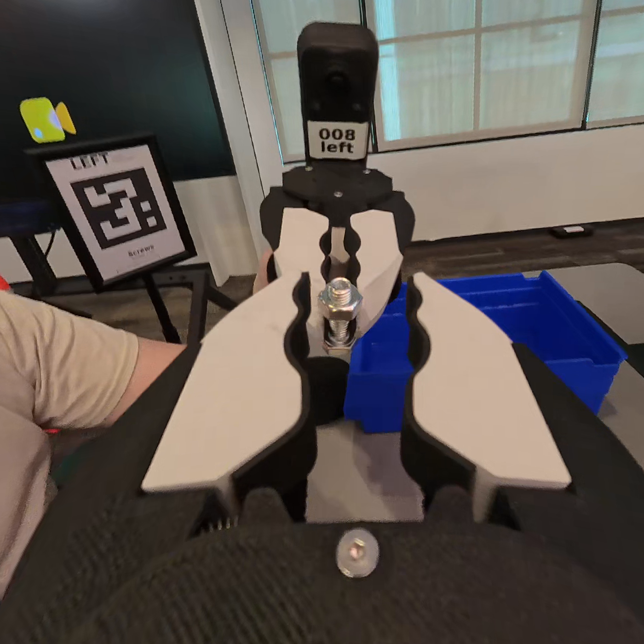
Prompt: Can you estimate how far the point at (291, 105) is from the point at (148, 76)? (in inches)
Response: 62.2

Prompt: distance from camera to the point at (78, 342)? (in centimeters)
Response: 41.1

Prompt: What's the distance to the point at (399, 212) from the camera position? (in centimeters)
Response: 21.7

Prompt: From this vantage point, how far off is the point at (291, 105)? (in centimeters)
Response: 260.7

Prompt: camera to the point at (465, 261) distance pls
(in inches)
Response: 101.5

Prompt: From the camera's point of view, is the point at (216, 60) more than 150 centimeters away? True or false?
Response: true

